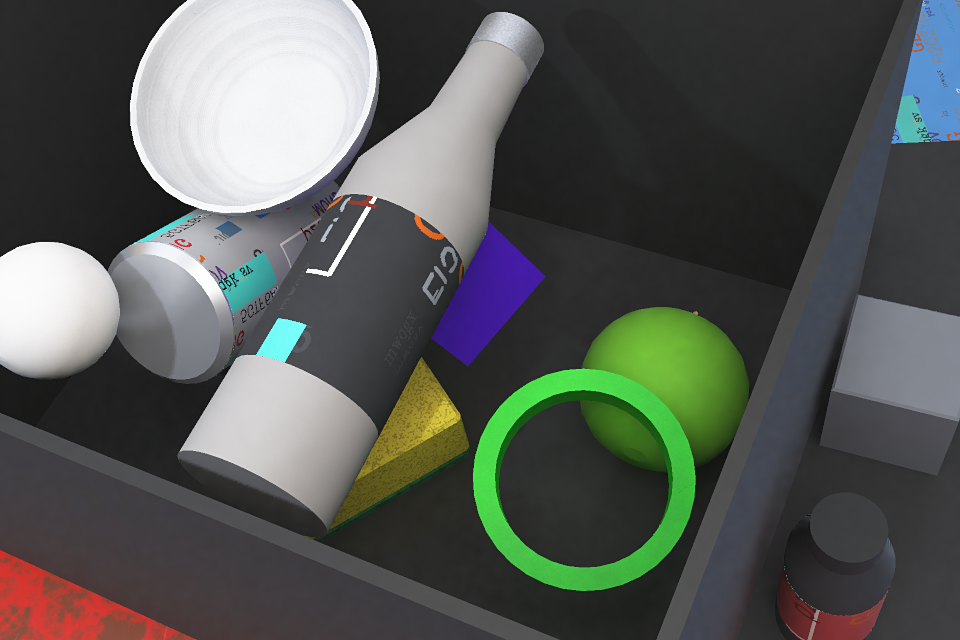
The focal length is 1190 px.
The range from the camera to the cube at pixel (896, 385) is 0.546 m.
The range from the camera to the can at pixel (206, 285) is 0.489 m.
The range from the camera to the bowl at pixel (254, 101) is 0.558 m.
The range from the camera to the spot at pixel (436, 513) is 0.601 m.
